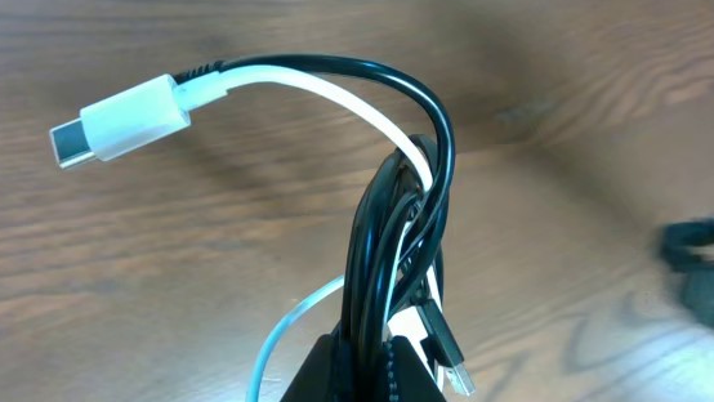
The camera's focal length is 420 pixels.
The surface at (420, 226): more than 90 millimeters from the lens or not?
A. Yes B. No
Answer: A.
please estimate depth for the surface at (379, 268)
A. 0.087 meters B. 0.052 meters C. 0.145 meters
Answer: A.
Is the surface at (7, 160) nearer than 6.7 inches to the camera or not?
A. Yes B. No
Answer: B.
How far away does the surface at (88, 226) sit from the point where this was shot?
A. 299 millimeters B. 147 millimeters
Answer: A.
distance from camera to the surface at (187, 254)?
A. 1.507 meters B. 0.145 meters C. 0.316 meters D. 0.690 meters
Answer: C.
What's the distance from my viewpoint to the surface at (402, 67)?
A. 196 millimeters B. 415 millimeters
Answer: B.
